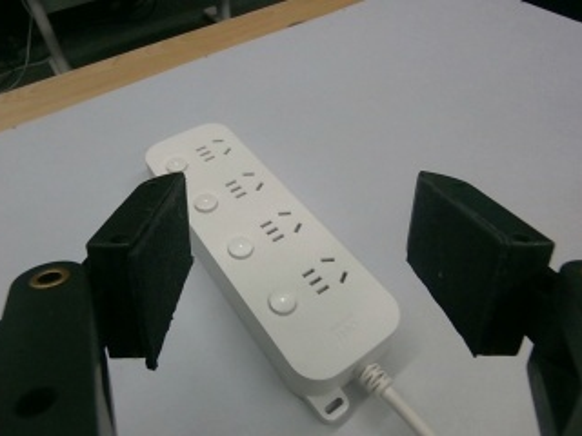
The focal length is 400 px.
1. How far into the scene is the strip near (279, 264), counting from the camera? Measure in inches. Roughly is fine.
9 inches
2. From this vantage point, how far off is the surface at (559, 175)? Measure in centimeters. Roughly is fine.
32 centimeters
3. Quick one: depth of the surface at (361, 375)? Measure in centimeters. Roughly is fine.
20 centimeters
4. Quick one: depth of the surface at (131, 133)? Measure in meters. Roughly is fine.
0.34 meters
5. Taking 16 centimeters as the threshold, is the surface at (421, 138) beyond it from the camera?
yes
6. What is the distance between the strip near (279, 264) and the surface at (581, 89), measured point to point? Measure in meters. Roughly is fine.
0.37 meters
